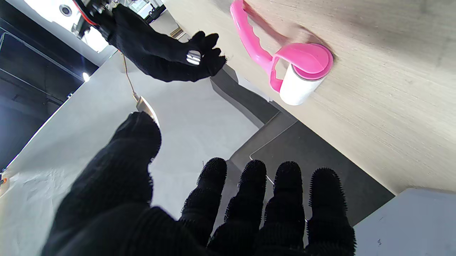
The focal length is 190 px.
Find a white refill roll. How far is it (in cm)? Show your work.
Location: (298, 87)
Edges: (283, 81), (311, 92)
Span in the image = sqrt((311 - 283)^2 + (92 - 81)^2) = 30 px
Real span ≈ 3.8 cm
Depth = focal length * real span / span in the image = 190 * 3.8 / 30 = 24.1 cm
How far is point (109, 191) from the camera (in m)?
0.061
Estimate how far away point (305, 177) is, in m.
0.468
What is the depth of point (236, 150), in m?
0.575
